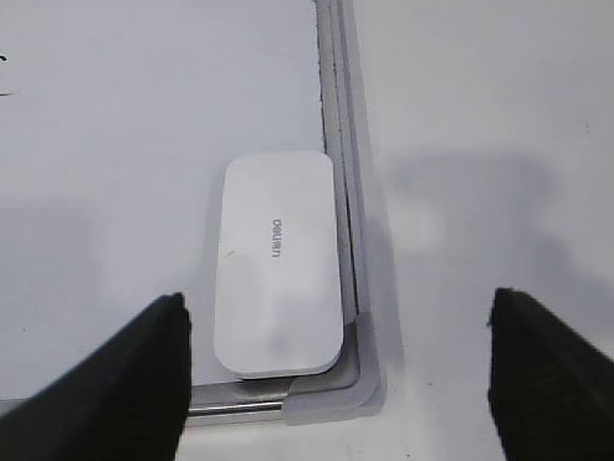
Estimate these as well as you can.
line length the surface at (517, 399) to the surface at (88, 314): 28.4 cm.
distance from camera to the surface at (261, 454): 29.8 cm.
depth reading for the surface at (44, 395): 8.6 cm.
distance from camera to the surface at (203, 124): 41.5 cm.
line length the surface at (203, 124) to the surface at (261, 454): 21.8 cm.
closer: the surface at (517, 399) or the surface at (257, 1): The surface at (517, 399).
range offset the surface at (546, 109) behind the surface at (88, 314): 6.1 cm.
